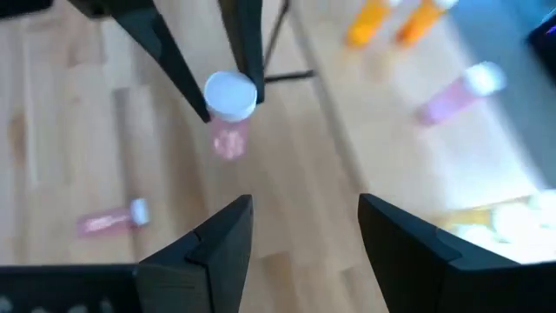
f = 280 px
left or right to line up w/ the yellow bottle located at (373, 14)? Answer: right
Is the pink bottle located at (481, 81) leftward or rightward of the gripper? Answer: right
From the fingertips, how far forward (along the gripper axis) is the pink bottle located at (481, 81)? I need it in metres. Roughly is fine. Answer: ~0.13 m
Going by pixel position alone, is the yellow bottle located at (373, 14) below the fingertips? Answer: no
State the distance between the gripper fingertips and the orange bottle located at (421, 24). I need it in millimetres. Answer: ~265 mm
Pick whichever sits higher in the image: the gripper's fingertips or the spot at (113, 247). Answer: the gripper's fingertips
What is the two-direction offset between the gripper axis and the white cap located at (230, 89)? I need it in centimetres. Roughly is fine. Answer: left 4 cm; up 4 cm
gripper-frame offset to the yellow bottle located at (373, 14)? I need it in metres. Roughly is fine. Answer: right 0.07 m; up 0.09 m; forward 0.18 m
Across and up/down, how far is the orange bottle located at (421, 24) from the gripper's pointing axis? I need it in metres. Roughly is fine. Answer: right 0.13 m; up 0.08 m
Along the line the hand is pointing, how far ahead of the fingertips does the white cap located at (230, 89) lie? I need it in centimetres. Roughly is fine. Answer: ~6 cm
